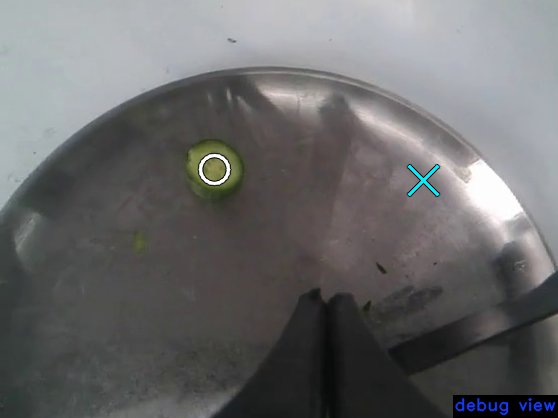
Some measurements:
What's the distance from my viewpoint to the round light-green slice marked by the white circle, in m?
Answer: 0.223 m
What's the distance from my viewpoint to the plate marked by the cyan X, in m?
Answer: 0.263 m
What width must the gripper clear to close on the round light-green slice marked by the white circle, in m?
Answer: 0.025 m
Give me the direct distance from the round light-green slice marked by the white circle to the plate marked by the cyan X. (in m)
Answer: 0.110 m
